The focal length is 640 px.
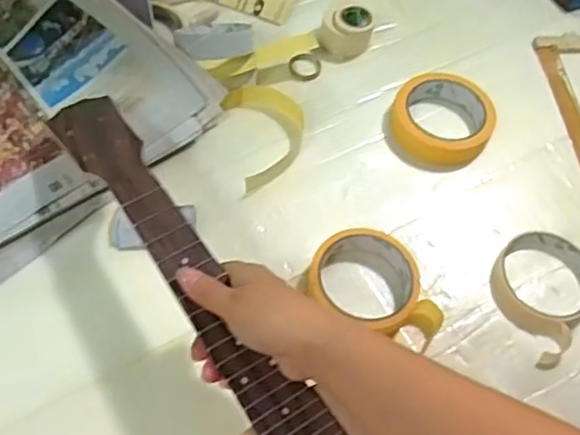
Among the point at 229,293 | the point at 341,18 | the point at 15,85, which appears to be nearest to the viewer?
the point at 229,293

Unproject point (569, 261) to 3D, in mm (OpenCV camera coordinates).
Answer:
(249, 40, 577)

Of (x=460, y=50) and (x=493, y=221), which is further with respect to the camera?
(x=460, y=50)

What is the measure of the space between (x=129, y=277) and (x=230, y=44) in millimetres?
259

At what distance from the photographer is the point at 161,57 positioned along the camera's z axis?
23.62 inches

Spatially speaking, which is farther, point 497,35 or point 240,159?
point 497,35

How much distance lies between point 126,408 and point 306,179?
26.0 centimetres

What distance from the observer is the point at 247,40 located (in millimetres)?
656

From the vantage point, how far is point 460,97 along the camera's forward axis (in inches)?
26.62

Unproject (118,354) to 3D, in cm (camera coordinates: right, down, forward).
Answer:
(-13.6, 10.9, 51.0)

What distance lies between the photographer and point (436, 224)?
0.60m

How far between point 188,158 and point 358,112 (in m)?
0.18

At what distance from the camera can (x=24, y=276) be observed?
1.765 feet

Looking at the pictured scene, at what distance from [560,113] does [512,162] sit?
90 mm

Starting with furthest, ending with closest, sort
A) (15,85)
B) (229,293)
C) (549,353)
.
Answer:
(15,85) > (549,353) > (229,293)

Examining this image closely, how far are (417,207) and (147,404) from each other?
29.5 cm

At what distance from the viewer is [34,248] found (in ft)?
1.80

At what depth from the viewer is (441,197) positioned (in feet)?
2.00

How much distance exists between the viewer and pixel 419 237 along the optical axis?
588mm

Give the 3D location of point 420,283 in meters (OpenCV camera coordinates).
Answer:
(0.110, 0.056, 0.544)

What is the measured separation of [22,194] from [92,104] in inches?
3.96

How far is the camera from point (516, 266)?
1.918ft

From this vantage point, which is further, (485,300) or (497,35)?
(497,35)
